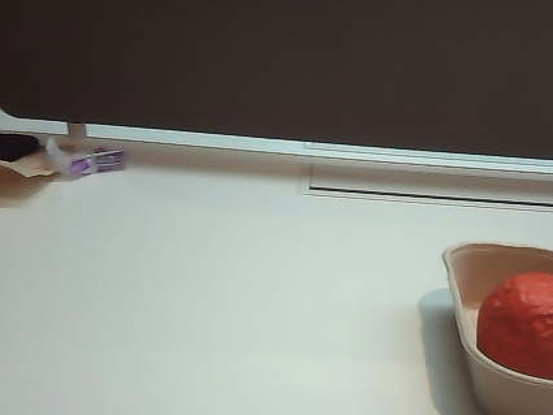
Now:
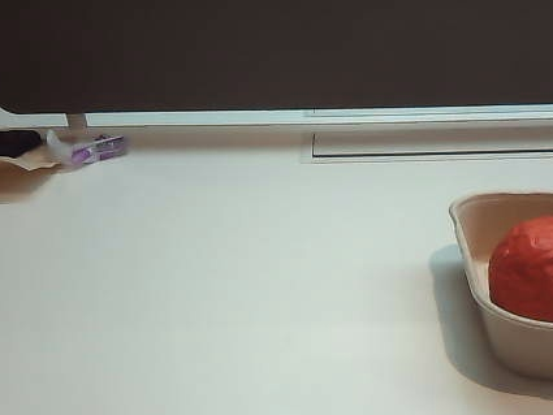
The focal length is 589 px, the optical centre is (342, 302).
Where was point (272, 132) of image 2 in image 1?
[271, 160]
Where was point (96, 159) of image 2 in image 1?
[94, 171]
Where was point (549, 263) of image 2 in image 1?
[538, 319]
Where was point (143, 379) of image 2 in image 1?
[129, 399]
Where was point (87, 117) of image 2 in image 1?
[87, 128]
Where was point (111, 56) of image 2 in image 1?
[119, 71]
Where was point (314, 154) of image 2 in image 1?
[311, 185]
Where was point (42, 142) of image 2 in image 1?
[40, 149]
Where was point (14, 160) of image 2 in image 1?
[12, 165]
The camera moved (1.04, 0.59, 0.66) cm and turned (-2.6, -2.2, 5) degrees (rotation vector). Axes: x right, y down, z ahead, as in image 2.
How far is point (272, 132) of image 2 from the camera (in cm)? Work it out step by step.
Same point in image 1: (271, 160)
Lens distortion: small
With the camera's turn undone = (271, 160) rotated by (2.6, 2.2, -5) degrees = (280, 138)
Shift in x = 280 − 272 = 8 px, too small to triangulate
Depth ≈ 78.2 cm
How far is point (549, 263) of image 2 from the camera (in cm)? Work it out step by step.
Same point in image 1: (538, 319)
Lens distortion: small
With the camera's turn undone = (538, 319) rotated by (2.6, 2.2, -5) degrees = (563, 274)
Shift in x = 563 − 549 = 14 px
Pixels from centre = 563 − 342 = 221 px
Depth = (focal length × move right − pixels from centre × move ahead) / shift = (589 × 1.04 − 221 × 0.66) / 14 = (612.56 − 145.86) / 14 = 466.7 / 14 = 33.3 cm
